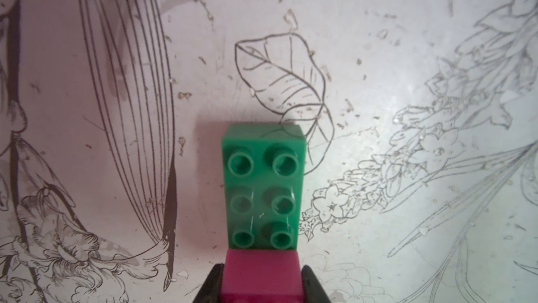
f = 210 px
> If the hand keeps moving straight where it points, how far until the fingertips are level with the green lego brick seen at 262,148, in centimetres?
1.0 cm
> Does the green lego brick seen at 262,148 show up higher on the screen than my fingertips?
yes
